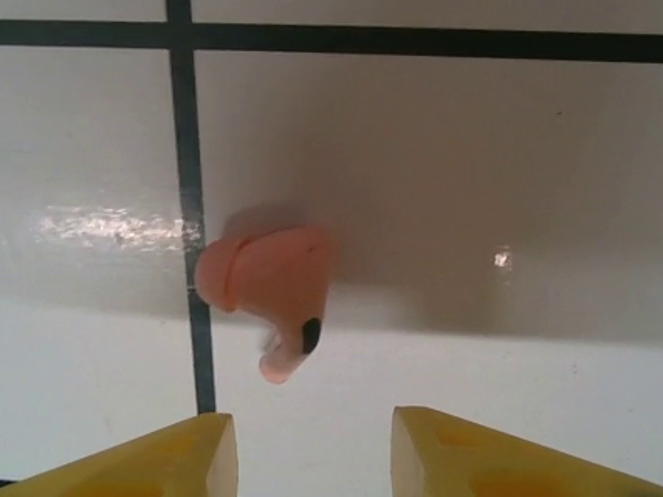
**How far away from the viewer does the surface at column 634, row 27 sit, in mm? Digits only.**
86

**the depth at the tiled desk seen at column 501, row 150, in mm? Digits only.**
96

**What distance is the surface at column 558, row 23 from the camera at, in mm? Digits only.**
86

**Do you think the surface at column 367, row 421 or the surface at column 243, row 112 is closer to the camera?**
surface at column 243, row 112

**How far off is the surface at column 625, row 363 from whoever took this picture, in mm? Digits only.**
113

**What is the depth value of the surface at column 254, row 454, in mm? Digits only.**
128

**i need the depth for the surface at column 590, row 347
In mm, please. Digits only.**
112

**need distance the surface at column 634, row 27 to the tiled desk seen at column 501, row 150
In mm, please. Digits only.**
25

